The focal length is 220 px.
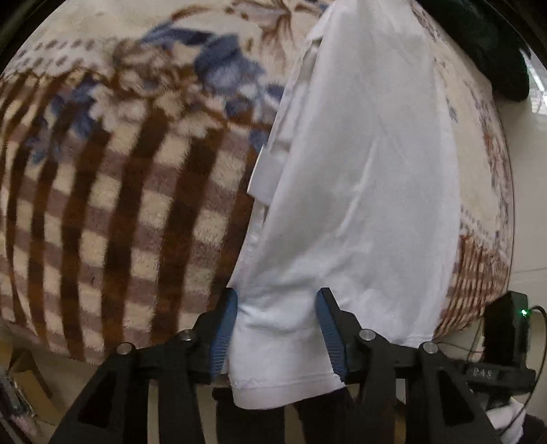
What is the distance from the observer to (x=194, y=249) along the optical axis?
0.375 feet

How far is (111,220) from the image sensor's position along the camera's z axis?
0.098 metres

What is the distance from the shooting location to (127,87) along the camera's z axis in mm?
96

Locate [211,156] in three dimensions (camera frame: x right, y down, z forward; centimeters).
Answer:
(-3.5, -3.7, 11.7)

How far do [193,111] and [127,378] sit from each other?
13.5 centimetres

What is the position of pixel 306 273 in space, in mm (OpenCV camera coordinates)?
(21, 32, 133)

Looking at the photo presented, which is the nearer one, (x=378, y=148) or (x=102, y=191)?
(x=102, y=191)

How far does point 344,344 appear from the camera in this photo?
7.3cm

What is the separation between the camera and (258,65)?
0.126m

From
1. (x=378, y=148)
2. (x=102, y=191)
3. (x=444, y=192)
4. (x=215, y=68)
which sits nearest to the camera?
(x=102, y=191)

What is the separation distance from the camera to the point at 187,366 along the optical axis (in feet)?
0.195

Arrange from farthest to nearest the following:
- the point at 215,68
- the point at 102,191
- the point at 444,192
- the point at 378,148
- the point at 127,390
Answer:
the point at 444,192, the point at 378,148, the point at 215,68, the point at 102,191, the point at 127,390

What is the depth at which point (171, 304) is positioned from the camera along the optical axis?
110 millimetres

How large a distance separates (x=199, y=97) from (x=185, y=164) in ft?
0.147

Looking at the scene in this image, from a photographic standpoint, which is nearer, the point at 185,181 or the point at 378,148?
the point at 185,181

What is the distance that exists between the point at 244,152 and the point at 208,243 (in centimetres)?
5.6

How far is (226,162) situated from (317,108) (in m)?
0.067

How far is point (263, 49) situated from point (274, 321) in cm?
19.2

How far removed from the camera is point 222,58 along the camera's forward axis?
4.62 inches

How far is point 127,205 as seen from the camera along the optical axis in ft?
0.332

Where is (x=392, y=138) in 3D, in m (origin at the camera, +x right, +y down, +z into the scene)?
(0.101, -0.072, 0.158)

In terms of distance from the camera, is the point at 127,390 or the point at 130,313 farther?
the point at 130,313

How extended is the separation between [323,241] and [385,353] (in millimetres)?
84
